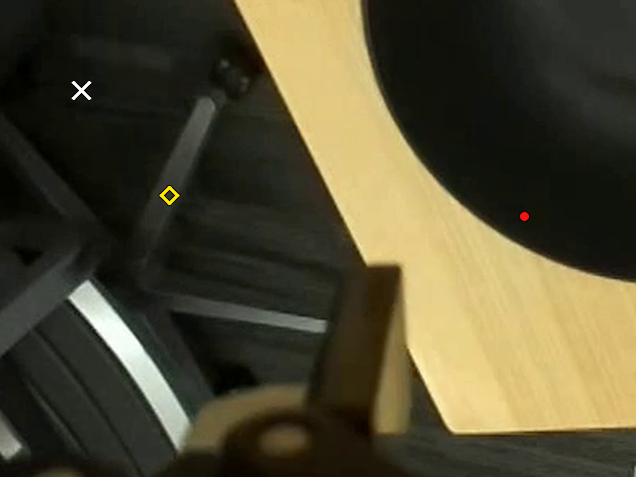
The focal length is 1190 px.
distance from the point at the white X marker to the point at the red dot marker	57 inches
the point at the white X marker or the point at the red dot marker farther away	the point at the white X marker
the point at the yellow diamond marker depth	68 inches
